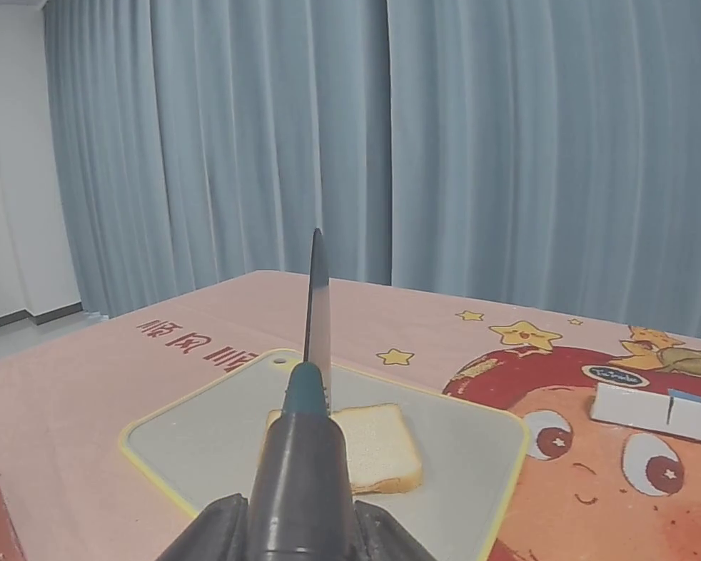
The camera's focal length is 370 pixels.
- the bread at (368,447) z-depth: 0.222 m
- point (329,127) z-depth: 1.120 m
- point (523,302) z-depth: 0.963 m
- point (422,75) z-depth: 0.944 m
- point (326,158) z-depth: 1.150 m
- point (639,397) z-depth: 0.240 m
